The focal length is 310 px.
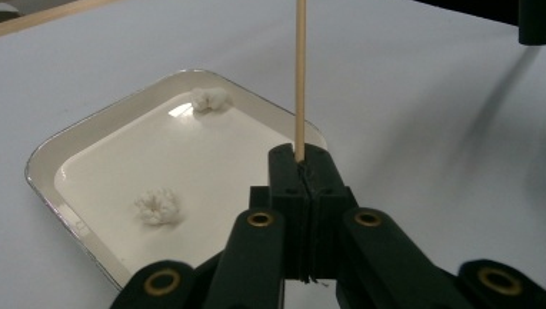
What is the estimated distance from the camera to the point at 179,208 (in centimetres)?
18.7

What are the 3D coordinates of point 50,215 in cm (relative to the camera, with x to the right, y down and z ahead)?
(-13.4, 3.7, 18.3)

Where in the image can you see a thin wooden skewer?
(300, 66)

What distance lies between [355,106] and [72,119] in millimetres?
231

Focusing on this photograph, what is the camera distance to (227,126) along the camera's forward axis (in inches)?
9.36

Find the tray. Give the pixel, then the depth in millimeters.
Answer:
[49, 148], 198 millimeters

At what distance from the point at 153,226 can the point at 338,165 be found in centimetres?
12.6

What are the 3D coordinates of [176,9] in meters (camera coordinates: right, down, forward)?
(-0.123, -0.185, 0.389)

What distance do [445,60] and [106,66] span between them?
33.7 centimetres

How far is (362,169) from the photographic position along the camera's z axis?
8.49 inches

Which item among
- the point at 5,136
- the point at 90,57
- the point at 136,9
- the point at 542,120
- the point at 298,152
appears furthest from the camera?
the point at 136,9

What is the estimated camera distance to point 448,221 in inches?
7.48

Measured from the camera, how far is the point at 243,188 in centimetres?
19.9

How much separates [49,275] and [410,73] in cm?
32.0

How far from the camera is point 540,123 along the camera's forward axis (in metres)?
0.253

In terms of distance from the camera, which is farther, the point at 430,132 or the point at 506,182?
the point at 430,132

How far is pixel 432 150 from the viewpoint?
9.03 inches

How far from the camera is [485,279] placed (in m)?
0.058

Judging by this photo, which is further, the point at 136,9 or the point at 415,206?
the point at 136,9
